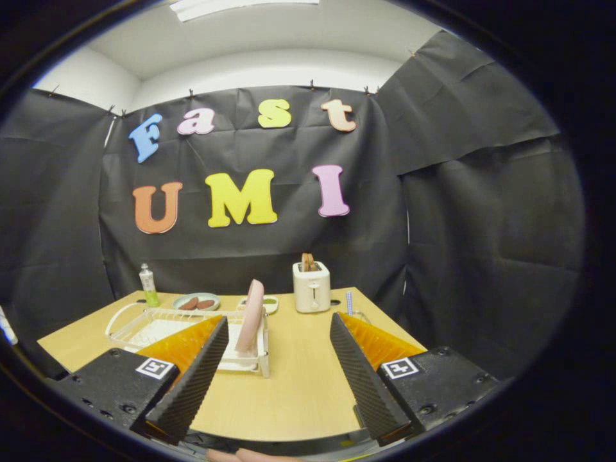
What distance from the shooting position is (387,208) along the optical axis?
1078 mm

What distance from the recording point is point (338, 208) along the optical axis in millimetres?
1050

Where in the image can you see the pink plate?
(252, 316)

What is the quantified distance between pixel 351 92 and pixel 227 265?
58.44 inches

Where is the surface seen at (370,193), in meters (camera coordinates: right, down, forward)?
(0.346, -0.234, 1.082)

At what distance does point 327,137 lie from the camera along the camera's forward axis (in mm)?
1045

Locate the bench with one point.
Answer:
[289,391]

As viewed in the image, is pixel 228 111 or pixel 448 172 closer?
pixel 448 172

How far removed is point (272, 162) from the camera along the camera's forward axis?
0.994 meters

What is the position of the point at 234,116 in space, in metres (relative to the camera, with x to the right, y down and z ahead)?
(-0.388, -0.751, 0.941)

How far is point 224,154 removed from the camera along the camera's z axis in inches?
37.01

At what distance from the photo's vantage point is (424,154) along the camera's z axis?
83.8 cm

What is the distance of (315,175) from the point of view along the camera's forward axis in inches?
40.69

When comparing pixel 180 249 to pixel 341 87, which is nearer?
pixel 180 249

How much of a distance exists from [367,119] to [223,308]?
1.402 m

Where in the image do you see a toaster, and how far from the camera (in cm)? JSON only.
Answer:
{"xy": [311, 287], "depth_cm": 66.4}

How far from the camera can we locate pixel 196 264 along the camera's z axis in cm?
91.7

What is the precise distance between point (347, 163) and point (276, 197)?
0.437 meters

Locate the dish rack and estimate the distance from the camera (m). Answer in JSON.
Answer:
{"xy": [174, 326], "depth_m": 0.463}

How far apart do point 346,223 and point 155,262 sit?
41.08 inches

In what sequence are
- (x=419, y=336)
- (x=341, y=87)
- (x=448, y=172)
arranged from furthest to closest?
(x=341, y=87) > (x=419, y=336) > (x=448, y=172)
